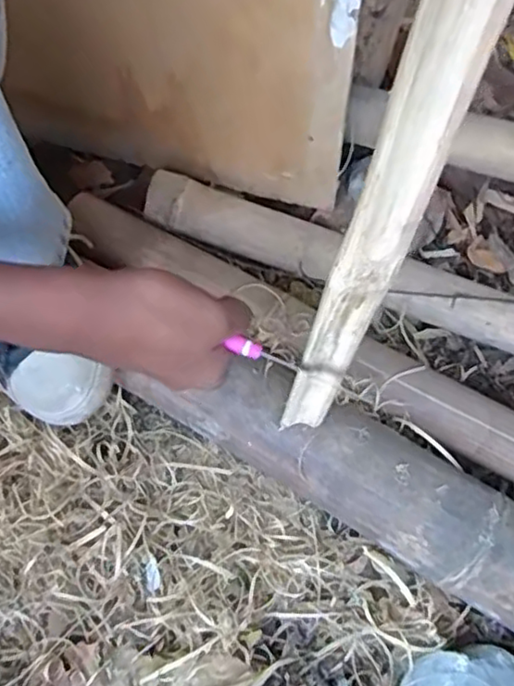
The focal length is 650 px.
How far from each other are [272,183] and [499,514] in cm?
33.5

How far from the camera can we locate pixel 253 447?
0.49 meters

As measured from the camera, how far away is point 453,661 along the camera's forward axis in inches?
17.83

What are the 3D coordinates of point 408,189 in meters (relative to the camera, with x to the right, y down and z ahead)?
(0.062, -0.063, 0.265)

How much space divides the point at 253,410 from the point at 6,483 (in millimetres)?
200

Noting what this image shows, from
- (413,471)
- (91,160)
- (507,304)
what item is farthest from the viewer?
(91,160)

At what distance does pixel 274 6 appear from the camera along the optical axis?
0.45 metres

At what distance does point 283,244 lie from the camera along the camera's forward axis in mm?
571

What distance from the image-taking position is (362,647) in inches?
19.28

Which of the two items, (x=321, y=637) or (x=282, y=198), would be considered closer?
(x=321, y=637)

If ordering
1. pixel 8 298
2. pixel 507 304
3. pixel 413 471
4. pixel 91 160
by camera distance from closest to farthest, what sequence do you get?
pixel 8 298, pixel 413 471, pixel 507 304, pixel 91 160

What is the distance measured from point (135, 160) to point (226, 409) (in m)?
0.28

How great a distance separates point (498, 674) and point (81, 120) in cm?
56.9

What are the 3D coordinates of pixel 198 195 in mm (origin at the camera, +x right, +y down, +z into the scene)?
(-51, -129, 571)

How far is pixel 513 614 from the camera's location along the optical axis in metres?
0.45

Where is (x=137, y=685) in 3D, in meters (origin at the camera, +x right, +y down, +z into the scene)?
(-0.086, 0.246, 0.469)

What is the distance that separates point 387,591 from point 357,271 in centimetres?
30.2

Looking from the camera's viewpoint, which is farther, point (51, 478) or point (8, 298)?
point (51, 478)

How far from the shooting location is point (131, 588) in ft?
1.62

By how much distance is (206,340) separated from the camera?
13.99 inches

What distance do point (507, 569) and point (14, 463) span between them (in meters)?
0.37

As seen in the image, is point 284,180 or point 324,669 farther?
point 284,180

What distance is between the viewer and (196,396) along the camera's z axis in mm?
495
